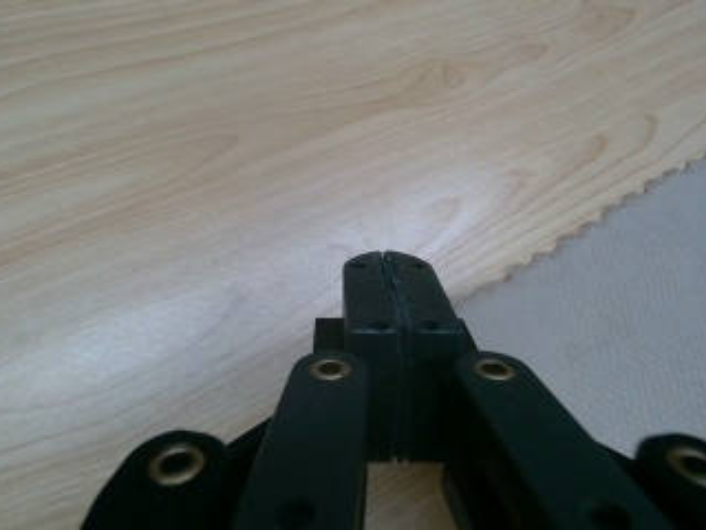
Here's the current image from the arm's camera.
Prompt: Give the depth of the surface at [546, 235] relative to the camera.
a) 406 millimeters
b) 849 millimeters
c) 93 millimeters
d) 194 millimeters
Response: d

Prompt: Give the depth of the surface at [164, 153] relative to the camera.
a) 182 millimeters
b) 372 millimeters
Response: a

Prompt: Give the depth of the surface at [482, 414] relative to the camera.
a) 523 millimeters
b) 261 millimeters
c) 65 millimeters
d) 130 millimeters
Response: c

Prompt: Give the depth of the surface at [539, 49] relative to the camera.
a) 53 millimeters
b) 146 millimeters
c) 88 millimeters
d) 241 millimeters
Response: d

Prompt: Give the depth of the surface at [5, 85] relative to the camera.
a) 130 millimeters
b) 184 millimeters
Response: b

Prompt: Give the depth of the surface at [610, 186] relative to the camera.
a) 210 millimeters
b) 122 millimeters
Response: a

